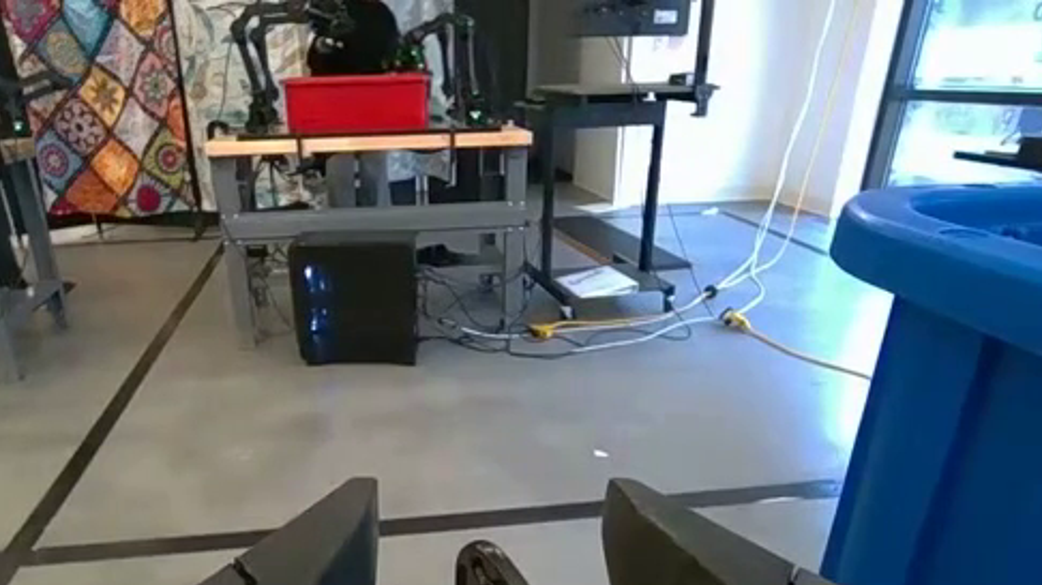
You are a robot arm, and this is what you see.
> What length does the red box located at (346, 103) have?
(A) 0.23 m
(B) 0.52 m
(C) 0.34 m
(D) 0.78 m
B
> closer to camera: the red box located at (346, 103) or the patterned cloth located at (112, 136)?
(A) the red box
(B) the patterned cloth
A
